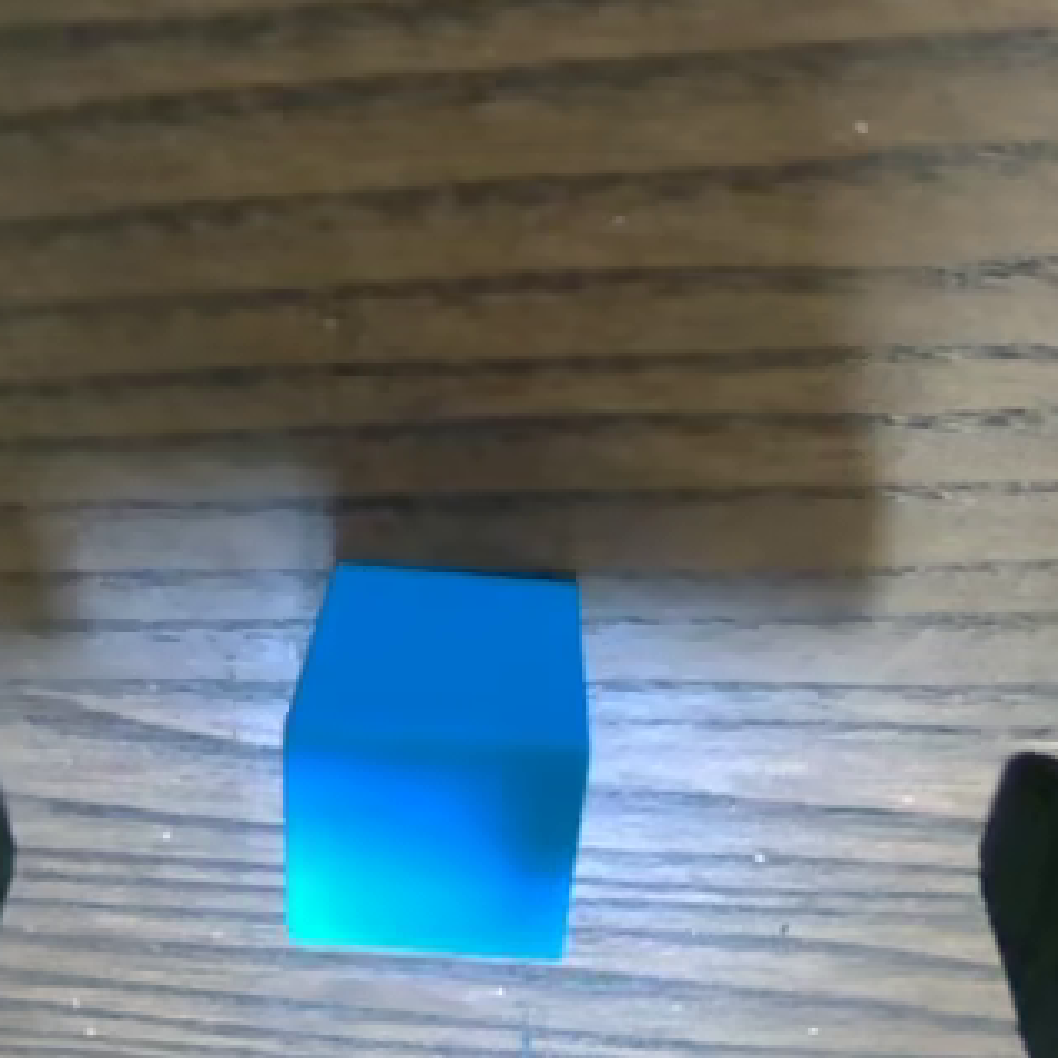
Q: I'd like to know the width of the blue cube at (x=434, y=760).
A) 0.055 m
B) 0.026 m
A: B
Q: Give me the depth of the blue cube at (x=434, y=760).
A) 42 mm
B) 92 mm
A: B
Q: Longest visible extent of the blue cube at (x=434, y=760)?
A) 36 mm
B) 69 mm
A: A
